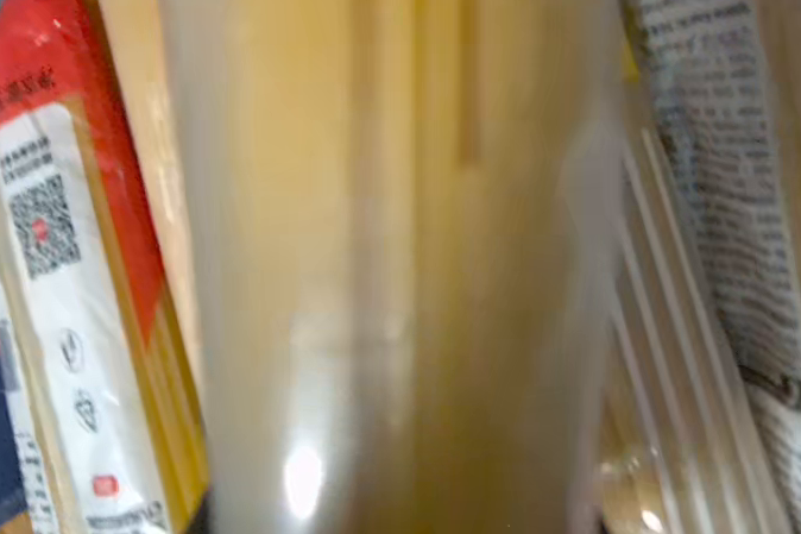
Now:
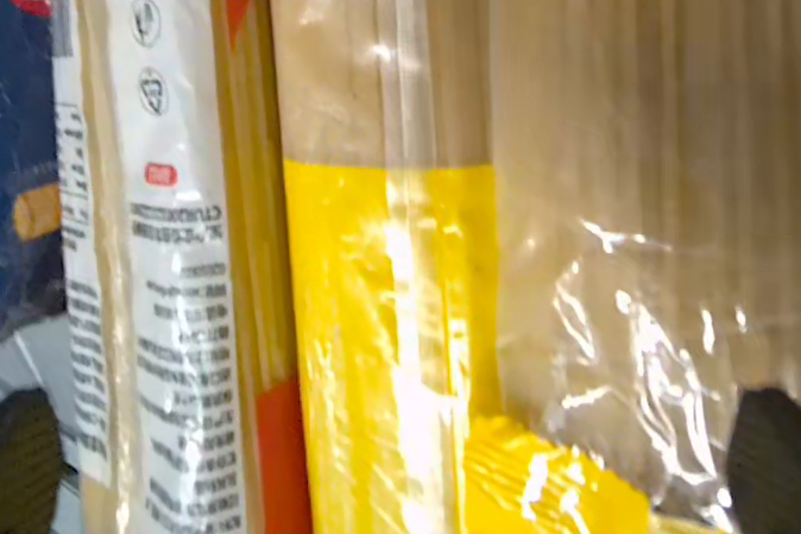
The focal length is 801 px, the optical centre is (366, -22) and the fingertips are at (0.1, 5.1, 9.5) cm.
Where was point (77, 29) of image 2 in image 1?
[20, 364]
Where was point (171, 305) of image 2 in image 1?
out of view
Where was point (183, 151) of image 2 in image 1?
[119, 460]
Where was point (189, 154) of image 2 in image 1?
[124, 461]
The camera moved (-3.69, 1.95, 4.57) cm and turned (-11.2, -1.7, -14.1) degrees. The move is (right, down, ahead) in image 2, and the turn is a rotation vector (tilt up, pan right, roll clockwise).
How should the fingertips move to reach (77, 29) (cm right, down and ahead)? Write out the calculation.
Same point in image 1: (20, 364)
Lens distortion: small, but non-square pixels can throw off triangulation
Estimated depth ≈ 20.6 cm
Right of the camera = (x - centre x) · depth / focal length = (77 - 366) · 20.6 / 801 = -7.4 cm
Down from the camera = (y - centre y) · depth / focal length = (29 - (-22)) · 20.6 / 801 = 1.3 cm
From the fingertips = (right, down, depth) - fingertips = (-7.4, 1.3, 20.6) - (0.1, 5.1, 9.5) = (-7.5, -3.8, 11.1) cm
Is that point where the fingertips would close? no
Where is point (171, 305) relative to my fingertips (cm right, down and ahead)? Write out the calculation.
Same point in image 1: out of view, so can't triangulate
Estimated depth ≈ 17.9 cm
Right of the camera ≈ -4.4 cm
Down from the camera ≈ 6.8 cm
From the fingertips = (right, down, depth) - fingertips = (-4.4, 6.8, 17.9) - (0.1, 5.1, 9.5) = (-4.5, 1.7, 8.4) cm
Is that point where the fingertips would close? no
